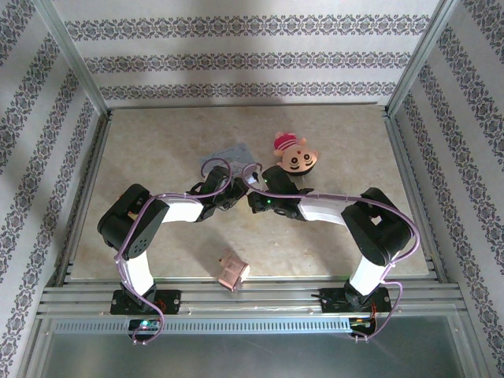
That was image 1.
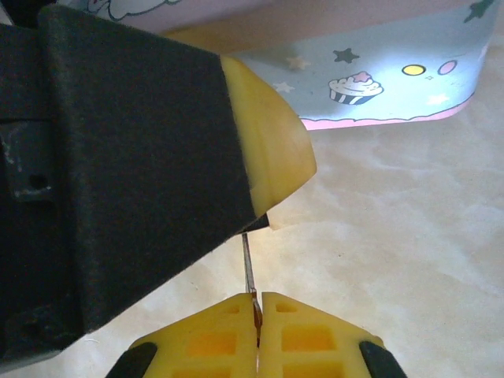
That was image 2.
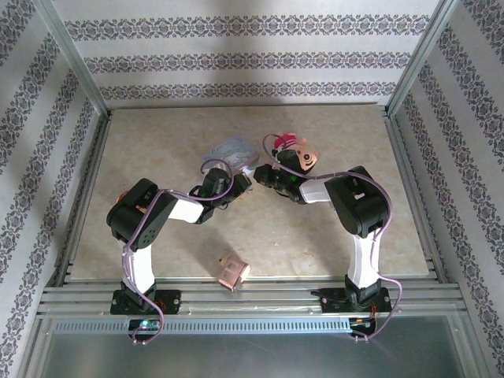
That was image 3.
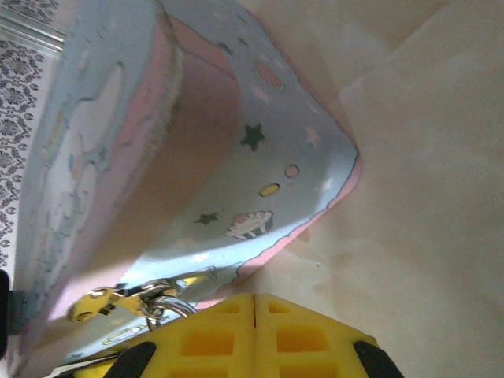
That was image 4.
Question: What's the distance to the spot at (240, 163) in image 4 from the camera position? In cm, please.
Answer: 7.5 cm

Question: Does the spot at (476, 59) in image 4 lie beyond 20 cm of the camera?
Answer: No

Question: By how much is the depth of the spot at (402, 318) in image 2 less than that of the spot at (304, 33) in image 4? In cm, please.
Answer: 2.6 cm

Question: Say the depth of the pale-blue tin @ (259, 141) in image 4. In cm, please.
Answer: 7.6 cm

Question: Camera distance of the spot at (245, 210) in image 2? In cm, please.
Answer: 7.2 cm

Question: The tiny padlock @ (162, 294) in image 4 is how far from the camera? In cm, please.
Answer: 11.6 cm

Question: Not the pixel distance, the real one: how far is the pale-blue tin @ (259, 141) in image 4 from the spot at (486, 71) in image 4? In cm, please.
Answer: 6.7 cm

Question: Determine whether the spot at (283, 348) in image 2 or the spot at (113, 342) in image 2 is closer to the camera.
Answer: The spot at (283, 348) in image 2

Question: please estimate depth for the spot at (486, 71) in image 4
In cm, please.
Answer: 8.5 cm

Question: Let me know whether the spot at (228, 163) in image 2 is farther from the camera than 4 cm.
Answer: Yes

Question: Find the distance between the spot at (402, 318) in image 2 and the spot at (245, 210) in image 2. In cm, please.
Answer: 8.2 cm

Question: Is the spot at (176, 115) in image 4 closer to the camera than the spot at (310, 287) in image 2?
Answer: Yes

